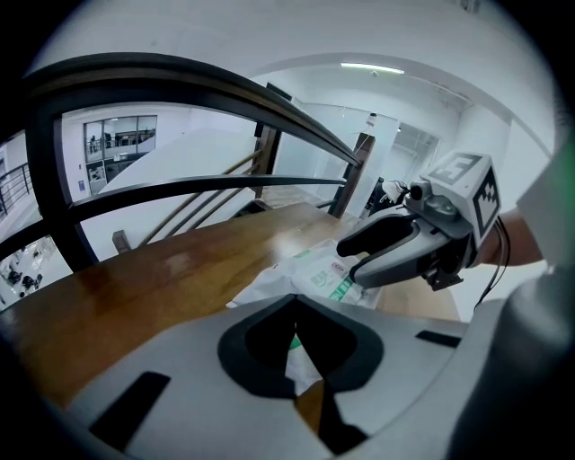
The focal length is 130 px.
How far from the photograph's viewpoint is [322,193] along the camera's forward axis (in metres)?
3.448

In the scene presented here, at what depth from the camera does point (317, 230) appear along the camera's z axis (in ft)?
1.121

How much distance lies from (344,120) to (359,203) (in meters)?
1.997

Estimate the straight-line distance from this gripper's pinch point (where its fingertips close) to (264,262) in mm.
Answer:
105

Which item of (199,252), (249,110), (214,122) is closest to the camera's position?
(199,252)

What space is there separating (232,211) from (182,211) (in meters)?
0.739

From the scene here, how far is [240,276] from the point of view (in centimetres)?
17.1

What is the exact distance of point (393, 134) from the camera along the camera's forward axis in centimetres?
207.4

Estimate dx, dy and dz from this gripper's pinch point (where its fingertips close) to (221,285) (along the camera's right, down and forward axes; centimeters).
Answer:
(-9.4, 1.7, 4.2)

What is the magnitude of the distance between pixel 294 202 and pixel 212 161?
5.501 ft

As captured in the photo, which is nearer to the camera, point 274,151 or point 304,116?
point 304,116

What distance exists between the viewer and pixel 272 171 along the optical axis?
3.715 m

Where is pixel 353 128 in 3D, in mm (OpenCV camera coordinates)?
(1430, -2267, 2508)

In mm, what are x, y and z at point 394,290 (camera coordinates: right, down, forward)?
(216, 128, 226)

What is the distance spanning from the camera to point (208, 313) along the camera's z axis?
0.119 metres

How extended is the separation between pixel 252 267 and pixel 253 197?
2.226m

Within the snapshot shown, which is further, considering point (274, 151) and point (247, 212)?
point (274, 151)

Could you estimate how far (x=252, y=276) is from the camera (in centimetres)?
17.7

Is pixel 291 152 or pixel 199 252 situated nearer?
pixel 199 252

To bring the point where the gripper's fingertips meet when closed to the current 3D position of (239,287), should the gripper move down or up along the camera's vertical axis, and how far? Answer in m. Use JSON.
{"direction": "down", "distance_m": 0.021}

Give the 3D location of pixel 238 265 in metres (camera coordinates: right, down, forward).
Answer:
(-0.074, 0.053, 0.185)

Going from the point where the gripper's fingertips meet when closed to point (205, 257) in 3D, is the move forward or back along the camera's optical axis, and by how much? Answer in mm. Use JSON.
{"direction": "forward", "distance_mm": 67}

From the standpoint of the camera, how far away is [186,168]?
1.281 metres

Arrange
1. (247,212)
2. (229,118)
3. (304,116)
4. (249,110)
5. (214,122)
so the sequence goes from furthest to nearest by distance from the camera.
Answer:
(214,122), (229,118), (247,212), (304,116), (249,110)

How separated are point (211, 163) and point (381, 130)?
3.261 m

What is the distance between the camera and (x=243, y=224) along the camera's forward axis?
0.900 ft

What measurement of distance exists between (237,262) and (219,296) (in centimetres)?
5.8
